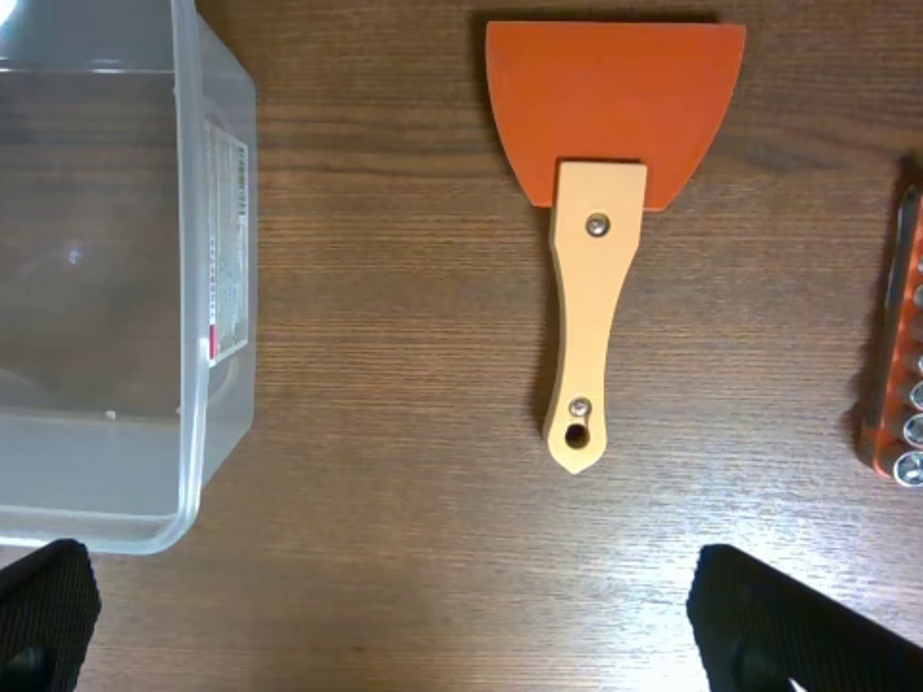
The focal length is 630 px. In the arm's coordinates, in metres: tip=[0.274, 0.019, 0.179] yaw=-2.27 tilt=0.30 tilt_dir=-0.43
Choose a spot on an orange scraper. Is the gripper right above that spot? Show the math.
Orange scraper: at (612, 93)
Spot straight below the gripper: (423, 363)
Error right in the image ≈ 0.074 m
Error up in the image ≈ 0.113 m
Image right, in the arm's axes = (cos(yaw), sin(yaw)) = (cos(-2.27), sin(-2.27)) = (-0.644, -0.765)
Image up, in the arm's axes = (-sin(yaw), cos(yaw)) = (0.765, -0.644)
Move = error right × image right + error up × image up = 0.074 × (-0.644, -0.765) + 0.113 × (0.765, -0.644) = (0.039, -0.129) m
Goal = tip + move = (0.274, 0.019) + (0.039, -0.129) = (0.313, -0.110) m
Distance to move = √(0.039² + (-0.129)²) = 0.135 m
Lined up (within 0.02 m)? 0.135 ≥ 0.02, so no
